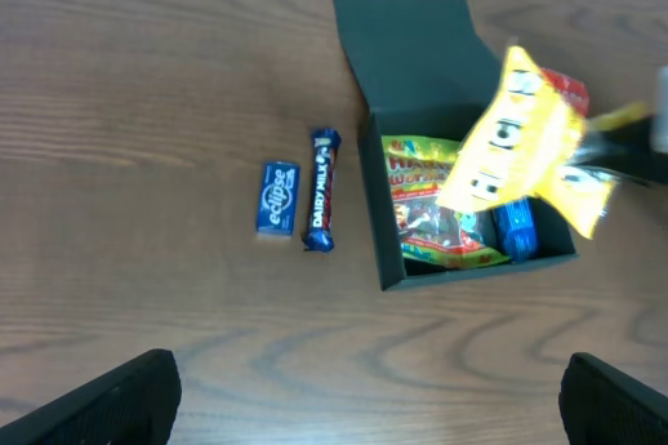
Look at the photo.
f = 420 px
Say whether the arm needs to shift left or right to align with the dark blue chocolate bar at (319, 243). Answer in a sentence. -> To grasp the dark blue chocolate bar at (319, 243), the jaws have to slide left.
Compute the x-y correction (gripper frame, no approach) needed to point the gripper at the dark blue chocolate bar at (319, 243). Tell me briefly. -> You'd move 50 mm left and 142 mm down.
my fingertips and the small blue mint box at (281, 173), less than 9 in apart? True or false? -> false
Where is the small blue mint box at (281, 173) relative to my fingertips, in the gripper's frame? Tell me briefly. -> Move 94 mm left, 80 mm down and 370 mm forward.
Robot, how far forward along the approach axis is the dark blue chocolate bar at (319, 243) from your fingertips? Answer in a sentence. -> Along the tool axis, the dark blue chocolate bar at (319, 243) sits beyond the tool tip by 324 mm.
